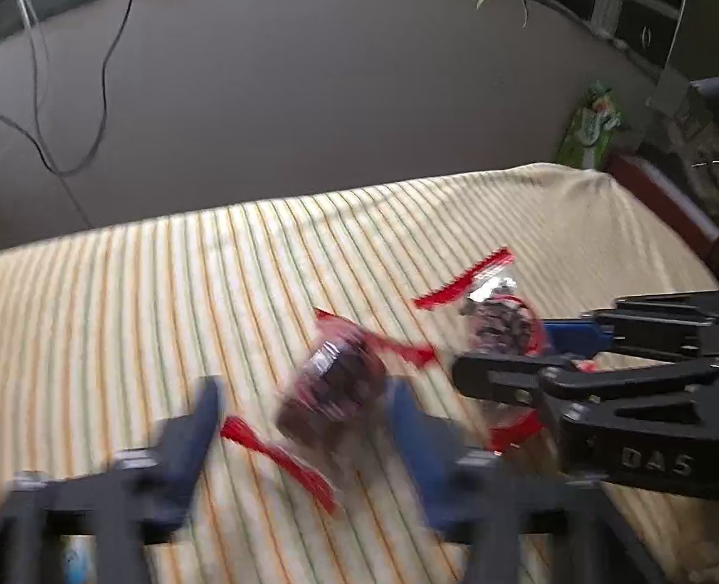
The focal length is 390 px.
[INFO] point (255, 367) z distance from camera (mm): 158
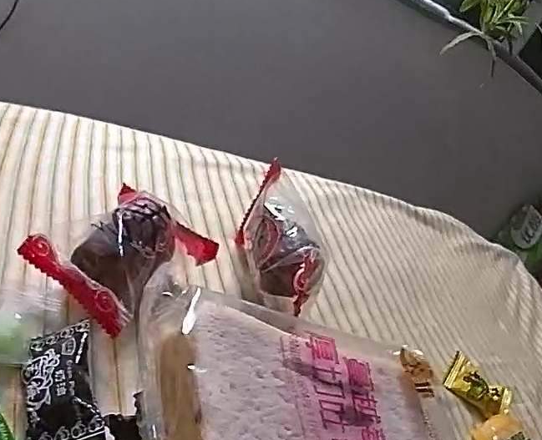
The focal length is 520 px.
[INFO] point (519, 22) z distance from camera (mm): 571
